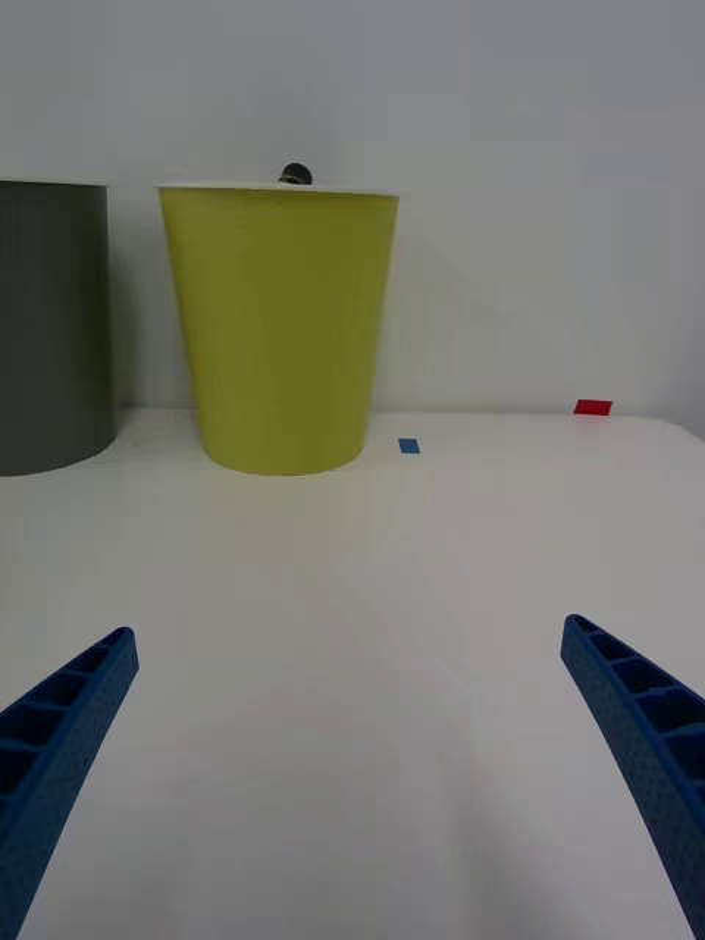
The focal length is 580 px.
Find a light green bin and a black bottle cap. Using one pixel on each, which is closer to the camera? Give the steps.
Light green bin: pixel (278, 331), depth ≈ 44.4 cm
Black bottle cap: pixel (297, 174), depth ≈ 53.7 cm
Comparison: 44.4 < 53.7
Closer: light green bin
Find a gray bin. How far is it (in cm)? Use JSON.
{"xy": [50, 331], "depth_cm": 45.3}
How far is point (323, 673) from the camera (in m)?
0.296
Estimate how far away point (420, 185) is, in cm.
57.3
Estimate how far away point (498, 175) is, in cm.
57.3
